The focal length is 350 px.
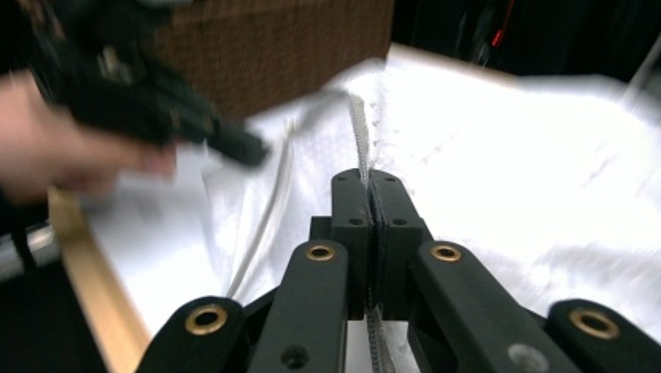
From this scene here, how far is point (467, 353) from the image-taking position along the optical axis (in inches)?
1.94

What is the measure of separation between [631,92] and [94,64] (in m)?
1.689

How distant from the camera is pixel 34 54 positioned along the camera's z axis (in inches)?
7.96

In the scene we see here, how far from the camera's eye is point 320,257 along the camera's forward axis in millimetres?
71

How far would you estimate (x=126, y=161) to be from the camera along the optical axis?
0.695 feet

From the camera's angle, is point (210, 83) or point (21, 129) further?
point (210, 83)

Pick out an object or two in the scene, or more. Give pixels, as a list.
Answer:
- zipper tape (358, 129)

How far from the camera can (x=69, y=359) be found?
192mm

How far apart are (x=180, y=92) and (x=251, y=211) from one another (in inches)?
3.89

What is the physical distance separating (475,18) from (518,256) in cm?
171.6

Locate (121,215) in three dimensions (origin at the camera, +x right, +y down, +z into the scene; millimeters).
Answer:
(-166, 23, 274)

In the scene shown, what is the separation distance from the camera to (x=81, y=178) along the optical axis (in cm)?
22.5

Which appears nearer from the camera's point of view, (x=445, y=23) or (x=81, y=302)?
(x=81, y=302)

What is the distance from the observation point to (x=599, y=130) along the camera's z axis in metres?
0.361

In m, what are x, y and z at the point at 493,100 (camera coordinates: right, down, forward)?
(0.199, -0.105, 0.417)

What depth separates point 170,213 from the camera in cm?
27.6

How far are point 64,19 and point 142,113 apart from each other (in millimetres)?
58
